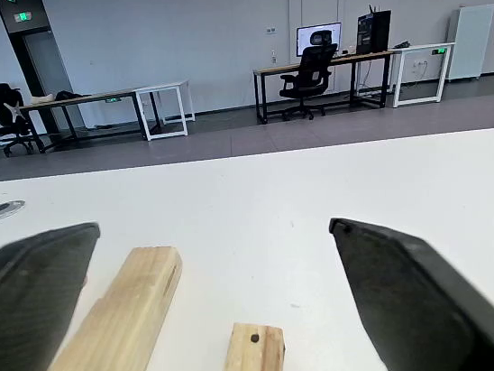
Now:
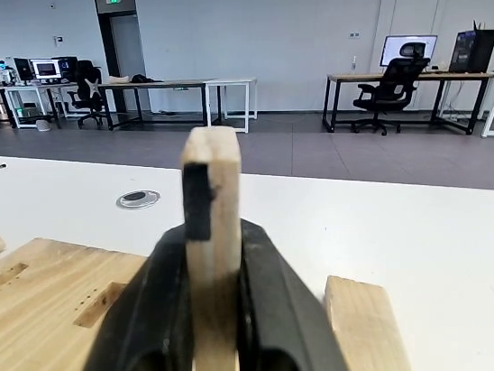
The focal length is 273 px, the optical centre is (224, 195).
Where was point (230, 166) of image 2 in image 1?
moved
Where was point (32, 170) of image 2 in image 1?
out of view
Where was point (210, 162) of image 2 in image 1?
out of view
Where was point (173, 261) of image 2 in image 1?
on the gripper
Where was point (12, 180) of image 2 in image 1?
out of view
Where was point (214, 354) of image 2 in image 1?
out of view
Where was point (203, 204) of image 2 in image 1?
moved
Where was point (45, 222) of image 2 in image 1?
out of view
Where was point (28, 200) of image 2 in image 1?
out of view
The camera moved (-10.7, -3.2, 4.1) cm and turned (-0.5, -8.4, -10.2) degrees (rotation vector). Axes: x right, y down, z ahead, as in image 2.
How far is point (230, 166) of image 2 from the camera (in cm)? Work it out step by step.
In image 1: it moved, so can't triangulate
Depth by eye ~ 5.9 cm
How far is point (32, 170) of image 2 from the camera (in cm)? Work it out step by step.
In image 1: out of view, so can't triangulate
Depth by eye ~ 51.3 cm
